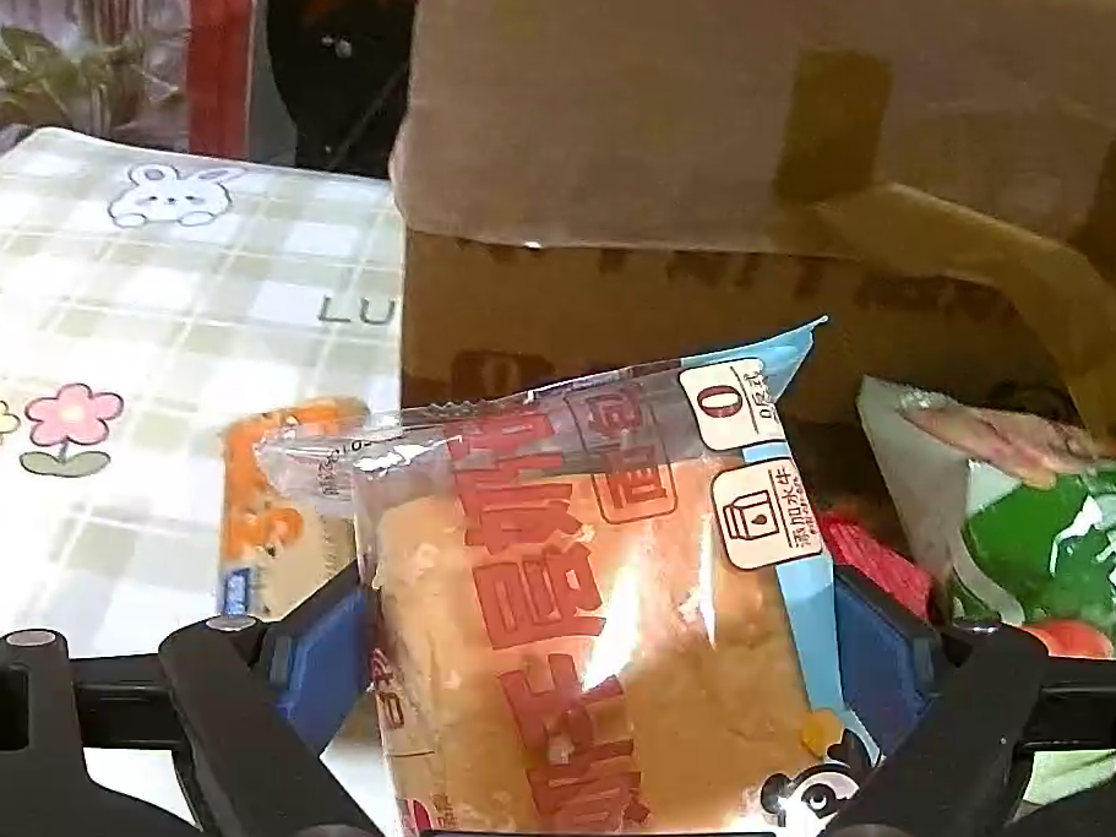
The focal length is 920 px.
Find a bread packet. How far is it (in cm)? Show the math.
Pixel: (595, 570)
Endpoints: (373, 666), (831, 570)
Span in the image = √((831 − 373)² + (666 − 570)²) = 468 px
True span ≈ 6.8 cm
Depth = focal length × true span / span in the image = 920 × 6.8 / 468 = 13.4 cm
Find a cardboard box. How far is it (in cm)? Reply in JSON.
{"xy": [739, 77], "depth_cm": 25.2}
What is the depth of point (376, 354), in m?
0.39
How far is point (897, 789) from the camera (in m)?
0.07
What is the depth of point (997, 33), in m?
0.24
